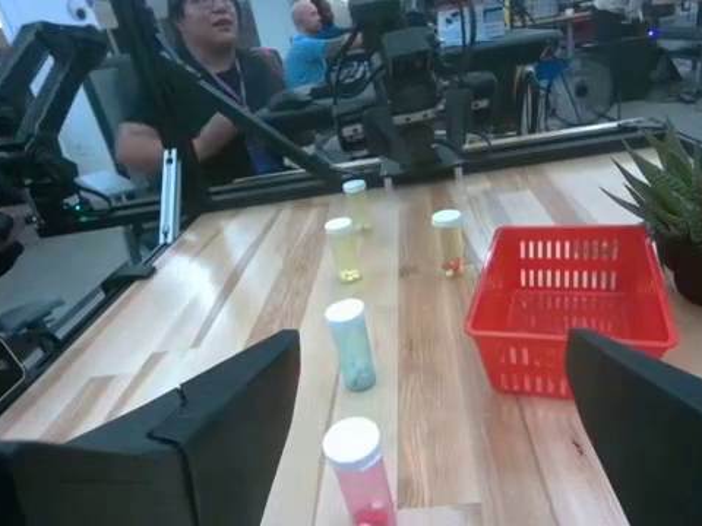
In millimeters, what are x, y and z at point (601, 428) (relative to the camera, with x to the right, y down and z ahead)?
(48, 32, 87)

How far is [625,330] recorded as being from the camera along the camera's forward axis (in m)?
0.315

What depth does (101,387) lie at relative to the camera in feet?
1.326

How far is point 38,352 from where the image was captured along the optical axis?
461 mm

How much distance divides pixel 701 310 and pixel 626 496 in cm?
33.0

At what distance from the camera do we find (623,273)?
35.0 cm

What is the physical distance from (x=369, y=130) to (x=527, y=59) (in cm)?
87.2

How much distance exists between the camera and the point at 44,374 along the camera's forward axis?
44.2 centimetres

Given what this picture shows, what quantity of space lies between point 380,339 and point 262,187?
49.7 centimetres

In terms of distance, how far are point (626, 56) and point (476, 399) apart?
3.857 metres

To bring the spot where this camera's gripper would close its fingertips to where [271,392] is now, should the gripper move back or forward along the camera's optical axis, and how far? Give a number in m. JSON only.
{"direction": "back", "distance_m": 0.020}

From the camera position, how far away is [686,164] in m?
0.314

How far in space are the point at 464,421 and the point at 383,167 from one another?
1.673ft

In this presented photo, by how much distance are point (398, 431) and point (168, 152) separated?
0.617m

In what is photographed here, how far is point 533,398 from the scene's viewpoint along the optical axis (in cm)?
29.1

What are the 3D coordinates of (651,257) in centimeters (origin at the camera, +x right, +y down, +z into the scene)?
(20.8, -0.4, 31.1)

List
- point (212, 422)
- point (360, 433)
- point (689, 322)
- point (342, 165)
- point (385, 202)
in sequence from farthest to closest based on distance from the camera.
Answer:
1. point (342, 165)
2. point (385, 202)
3. point (689, 322)
4. point (360, 433)
5. point (212, 422)

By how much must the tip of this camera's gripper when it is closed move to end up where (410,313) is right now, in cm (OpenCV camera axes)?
(3.2, 2.4, 29.6)

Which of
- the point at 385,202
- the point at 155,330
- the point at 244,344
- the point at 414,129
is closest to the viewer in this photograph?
the point at 244,344

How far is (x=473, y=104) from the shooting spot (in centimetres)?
52.1

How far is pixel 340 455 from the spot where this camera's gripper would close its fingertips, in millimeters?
121

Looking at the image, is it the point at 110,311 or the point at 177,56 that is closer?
the point at 110,311

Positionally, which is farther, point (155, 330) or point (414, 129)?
point (414, 129)

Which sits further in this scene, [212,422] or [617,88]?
[617,88]

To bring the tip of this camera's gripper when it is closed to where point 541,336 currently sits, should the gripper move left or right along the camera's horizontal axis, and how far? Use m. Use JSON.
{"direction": "right", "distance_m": 0.091}

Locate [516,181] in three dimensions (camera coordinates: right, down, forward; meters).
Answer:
(0.236, -0.115, 0.657)

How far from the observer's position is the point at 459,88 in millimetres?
500
